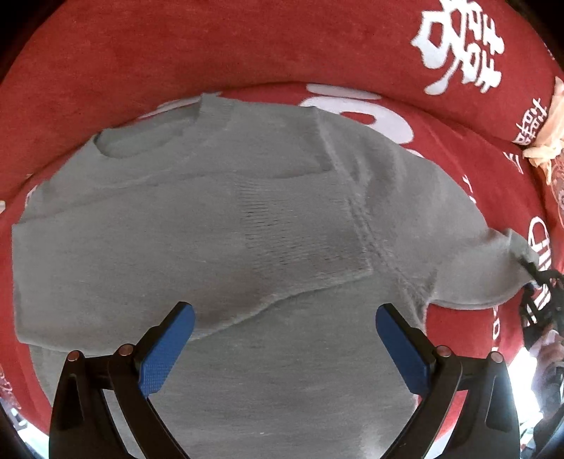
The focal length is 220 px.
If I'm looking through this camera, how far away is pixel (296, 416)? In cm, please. 11.9 cm
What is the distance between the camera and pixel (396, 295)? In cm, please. 15.3 cm
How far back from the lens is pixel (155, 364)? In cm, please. 6.4 cm
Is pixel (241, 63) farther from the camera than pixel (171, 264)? yes
